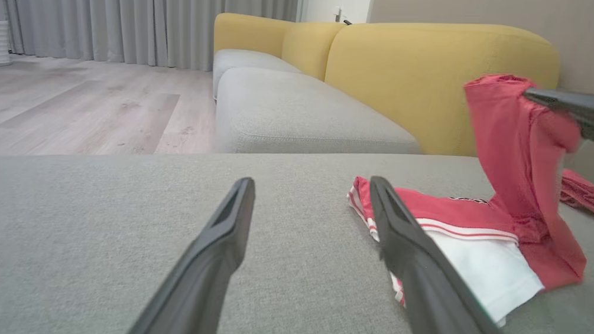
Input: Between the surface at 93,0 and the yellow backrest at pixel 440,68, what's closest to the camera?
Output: The yellow backrest at pixel 440,68 is closest.
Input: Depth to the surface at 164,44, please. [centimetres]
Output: I'd estimate 329.2 cm.
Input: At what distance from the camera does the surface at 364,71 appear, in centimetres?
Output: Roughly 123.7 cm.
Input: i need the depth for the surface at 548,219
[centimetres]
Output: Somewhere near 27.1 cm.
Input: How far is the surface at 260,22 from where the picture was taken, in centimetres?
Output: About 271.3 cm.
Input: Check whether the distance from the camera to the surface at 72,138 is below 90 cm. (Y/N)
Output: N
